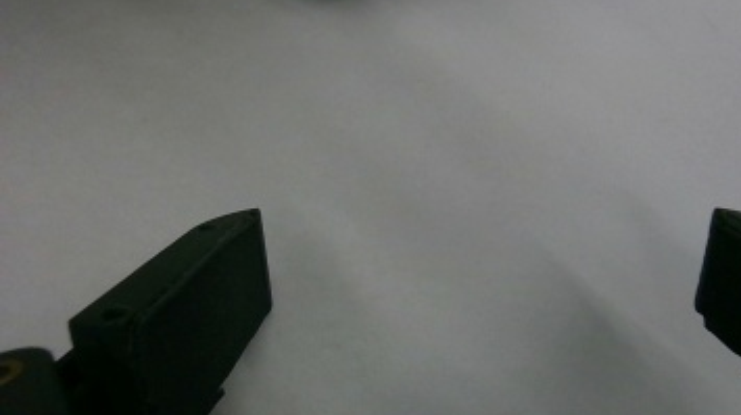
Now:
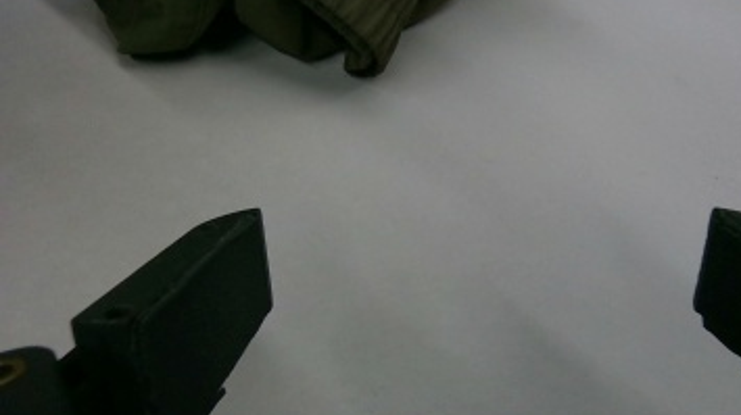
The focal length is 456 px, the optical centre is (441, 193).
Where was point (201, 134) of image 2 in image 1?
[170, 29]
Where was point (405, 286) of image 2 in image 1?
[399, 216]
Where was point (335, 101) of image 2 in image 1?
[327, 6]
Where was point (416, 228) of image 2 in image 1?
[413, 154]
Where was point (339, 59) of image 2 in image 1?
out of view
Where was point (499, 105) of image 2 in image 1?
[511, 29]
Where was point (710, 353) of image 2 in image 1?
hidden
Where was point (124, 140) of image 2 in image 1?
[75, 27]
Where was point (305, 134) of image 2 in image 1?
[292, 40]
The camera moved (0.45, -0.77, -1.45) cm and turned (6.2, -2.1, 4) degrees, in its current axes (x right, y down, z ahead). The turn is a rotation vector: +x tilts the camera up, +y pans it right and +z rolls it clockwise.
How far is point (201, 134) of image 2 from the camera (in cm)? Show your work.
In image 1: (170, 29)
Lens distortion: small
With the camera's turn undone = (170, 29) rotated by (-6.2, 2.1, -4) degrees = (191, 103)
Disparity in y = 103 − 134 = -31 px
Pixels from centre = 103 − 193 = -90 px
Depth = (focal length × move down − pixels from centre × move ahead) / disparity = (456 × (-0.77) − (-90) × (-1.45)) / (-31) = (-351.12 − 130.5) / (-31) = -481.62 / (-31) = 15.5 cm
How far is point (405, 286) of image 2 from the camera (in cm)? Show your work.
In image 1: (399, 216)
Lens distortion: small
With the camera's turn undone = (399, 216) rotated by (-6.2, 2.1, -4) degrees = (419, 268)
Disparity in y = 268 − 286 = -18 px
Pixels from centre = 268 − 193 = 75 px
Depth = (focal length × move down − pixels from centre × move ahead) / disparity = (456 × (-0.77) − 75 × (-1.45)) / (-18) = (-351.12 − (-108.75)) / (-18) = -242.37 / (-18) = 13.5 cm
